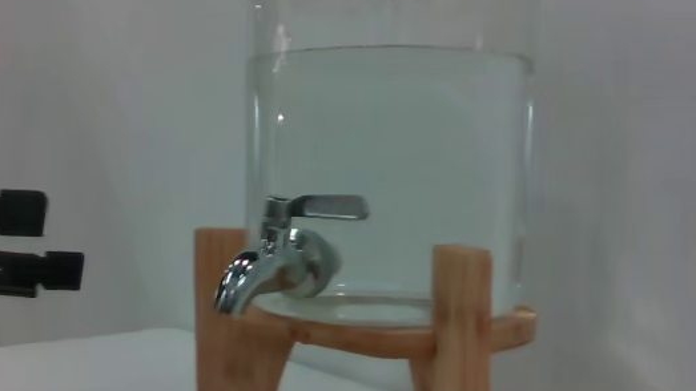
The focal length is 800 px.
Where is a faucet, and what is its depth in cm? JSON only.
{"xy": [296, 262], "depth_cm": 39.6}
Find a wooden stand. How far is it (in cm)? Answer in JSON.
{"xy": [242, 353], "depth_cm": 47.9}
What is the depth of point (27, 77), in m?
1.14
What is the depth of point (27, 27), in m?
1.13
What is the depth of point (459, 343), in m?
0.37
